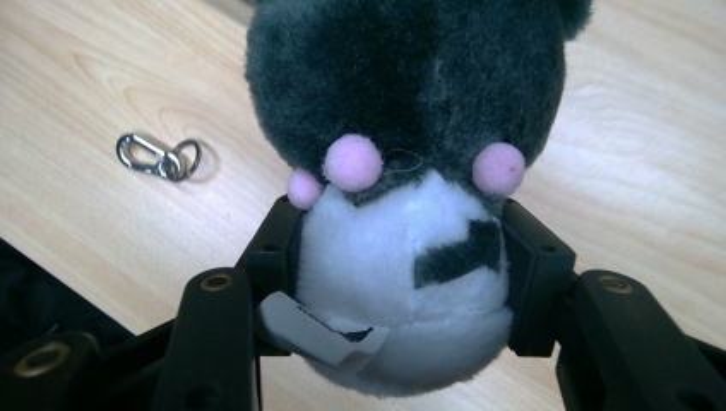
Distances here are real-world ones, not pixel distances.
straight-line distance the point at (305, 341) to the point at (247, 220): 19.1cm
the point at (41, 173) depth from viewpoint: 26.1cm
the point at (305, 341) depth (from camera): 6.5cm
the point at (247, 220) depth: 24.4cm
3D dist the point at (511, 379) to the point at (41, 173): 34.4cm
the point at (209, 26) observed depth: 24.6cm
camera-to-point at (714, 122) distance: 21.2cm
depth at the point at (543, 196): 22.3cm
